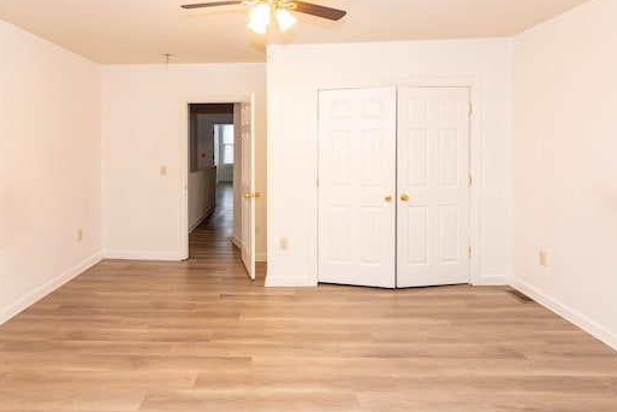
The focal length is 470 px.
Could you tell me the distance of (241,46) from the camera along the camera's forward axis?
475 centimetres

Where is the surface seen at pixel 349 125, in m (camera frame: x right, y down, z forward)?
(0.41, -0.80, 4.66)

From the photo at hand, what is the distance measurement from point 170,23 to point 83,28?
0.81 m

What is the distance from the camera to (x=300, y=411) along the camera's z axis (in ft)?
8.04

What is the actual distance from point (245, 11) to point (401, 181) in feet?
6.98

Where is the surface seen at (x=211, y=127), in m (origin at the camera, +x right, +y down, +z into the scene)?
(-2.47, -2.00, 11.92)

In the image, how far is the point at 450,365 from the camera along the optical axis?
2964 millimetres

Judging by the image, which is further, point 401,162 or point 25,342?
point 401,162

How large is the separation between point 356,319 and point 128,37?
332 cm

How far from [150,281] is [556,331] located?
3873 millimetres

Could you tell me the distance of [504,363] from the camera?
2973 millimetres

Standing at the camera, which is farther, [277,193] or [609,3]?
[277,193]

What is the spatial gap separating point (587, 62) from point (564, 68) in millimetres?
289

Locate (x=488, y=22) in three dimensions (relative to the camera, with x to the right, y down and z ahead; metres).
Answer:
(1.55, -1.57, 3.94)

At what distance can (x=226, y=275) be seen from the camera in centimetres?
526

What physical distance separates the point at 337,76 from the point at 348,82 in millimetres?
124

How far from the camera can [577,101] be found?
3553mm

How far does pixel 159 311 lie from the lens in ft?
13.3

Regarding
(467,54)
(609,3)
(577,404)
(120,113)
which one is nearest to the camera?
(577,404)

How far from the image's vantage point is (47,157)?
15.0ft

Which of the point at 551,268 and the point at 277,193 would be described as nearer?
the point at 551,268

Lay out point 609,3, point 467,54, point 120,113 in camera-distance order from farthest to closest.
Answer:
point 120,113 > point 467,54 > point 609,3

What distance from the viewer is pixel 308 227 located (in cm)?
478
